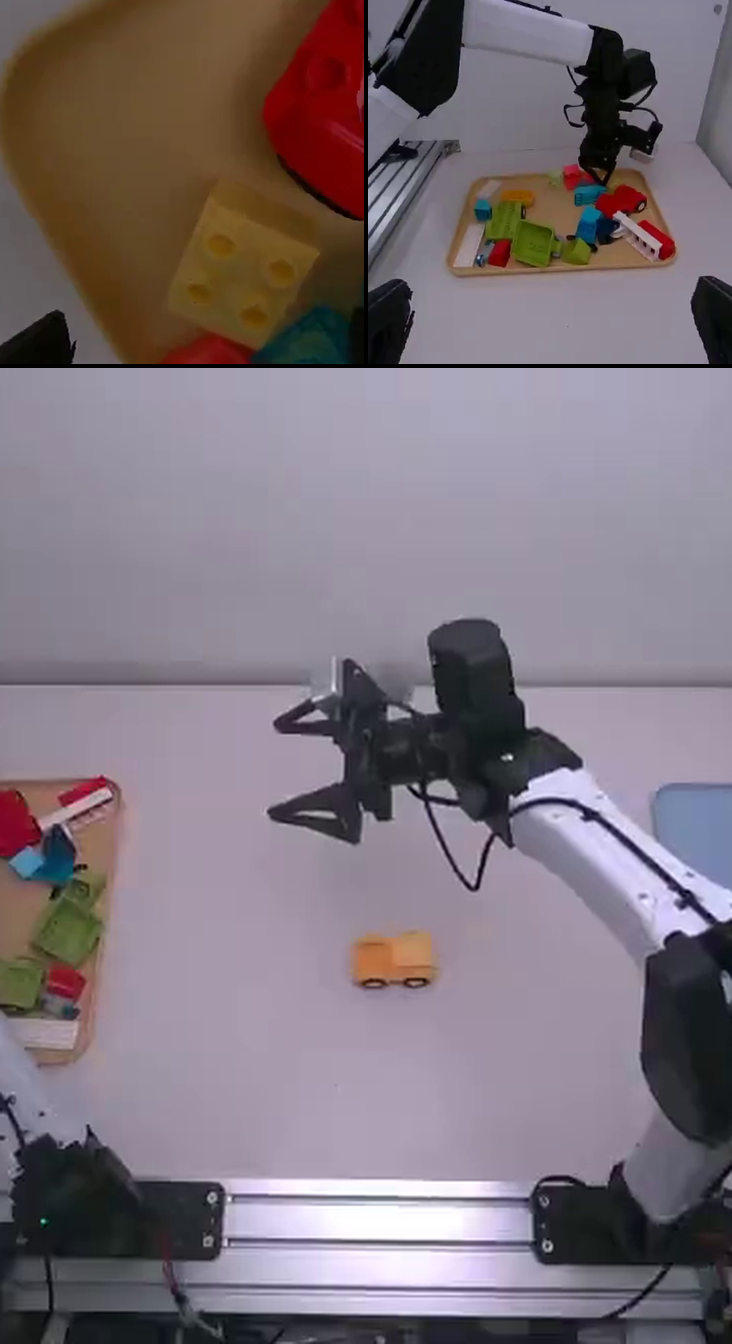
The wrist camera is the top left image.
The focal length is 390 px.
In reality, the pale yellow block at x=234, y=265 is 34 millimetres wide.
